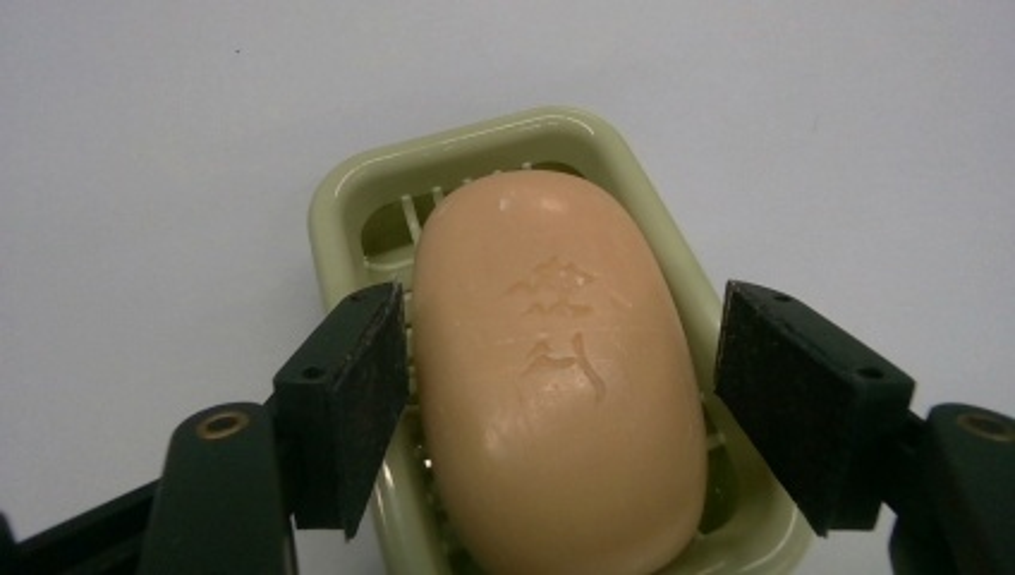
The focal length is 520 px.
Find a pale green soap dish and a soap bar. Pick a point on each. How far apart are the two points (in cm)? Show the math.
Pale green soap dish: at (379, 195), depth ~ 13.6 cm
Soap bar: at (561, 406), depth ~ 7.3 cm
Gap across the image ~ 5.8 cm
Depth gap = 13.6 - 7.3 = 6.3 cm
Total distance = sqrt(gap across the image**2 + depth gap**2) = sqrt(5.8**2 + 6.3**2) = 8.6 cm
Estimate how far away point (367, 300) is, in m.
0.09
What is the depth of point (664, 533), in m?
0.07
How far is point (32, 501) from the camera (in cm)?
12.5
